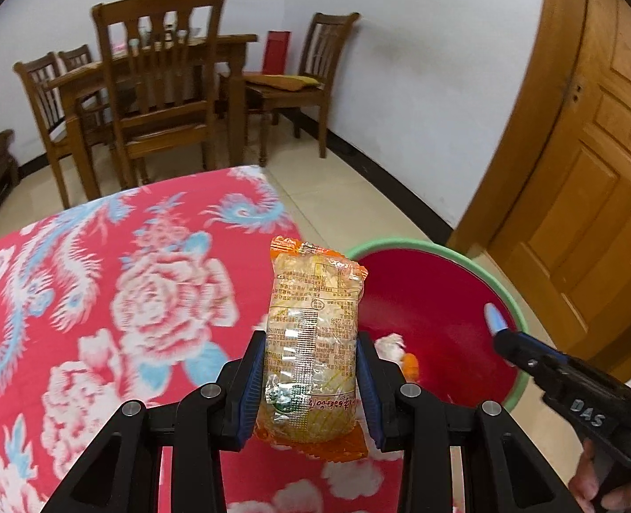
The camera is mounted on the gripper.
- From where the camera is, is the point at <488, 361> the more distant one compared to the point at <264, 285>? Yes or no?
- Yes
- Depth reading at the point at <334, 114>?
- 156.8 cm
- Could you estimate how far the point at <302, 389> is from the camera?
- 9.7 cm
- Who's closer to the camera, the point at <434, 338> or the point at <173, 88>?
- The point at <434, 338>
